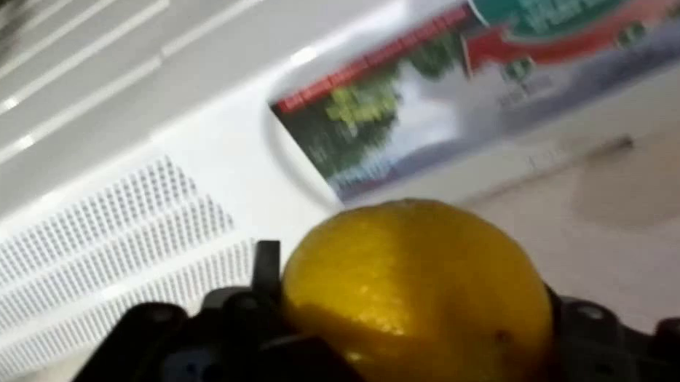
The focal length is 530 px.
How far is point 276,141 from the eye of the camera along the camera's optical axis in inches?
9.24

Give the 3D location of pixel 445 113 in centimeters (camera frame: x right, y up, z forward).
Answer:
(4.5, 3.3, 23.6)

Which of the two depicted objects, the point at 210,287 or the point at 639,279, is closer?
the point at 639,279

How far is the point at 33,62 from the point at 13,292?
0.185 meters

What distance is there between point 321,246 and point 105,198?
15.2 centimetres

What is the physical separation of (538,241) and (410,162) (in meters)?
0.070

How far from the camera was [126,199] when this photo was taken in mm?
246

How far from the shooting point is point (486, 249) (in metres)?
0.128

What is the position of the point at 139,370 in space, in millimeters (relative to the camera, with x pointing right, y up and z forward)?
(-36, -32, 92)

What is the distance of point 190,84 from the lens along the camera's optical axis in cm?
23.2

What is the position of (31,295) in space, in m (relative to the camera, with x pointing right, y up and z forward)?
(-0.174, -0.059, 0.286)

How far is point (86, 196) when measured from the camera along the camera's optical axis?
9.45 inches

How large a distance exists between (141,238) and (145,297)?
54 mm

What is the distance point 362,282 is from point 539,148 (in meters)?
0.171

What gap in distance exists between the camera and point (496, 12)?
20.4cm

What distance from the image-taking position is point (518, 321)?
118 mm

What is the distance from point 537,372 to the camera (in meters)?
0.117

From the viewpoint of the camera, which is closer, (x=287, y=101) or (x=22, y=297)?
(x=287, y=101)

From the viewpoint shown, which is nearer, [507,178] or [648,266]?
[648,266]

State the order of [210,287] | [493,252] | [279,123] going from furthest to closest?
[210,287] → [279,123] → [493,252]

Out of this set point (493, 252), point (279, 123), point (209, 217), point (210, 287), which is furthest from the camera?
point (210, 287)

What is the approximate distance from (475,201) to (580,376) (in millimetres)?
189

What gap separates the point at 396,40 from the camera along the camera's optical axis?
20.6 cm
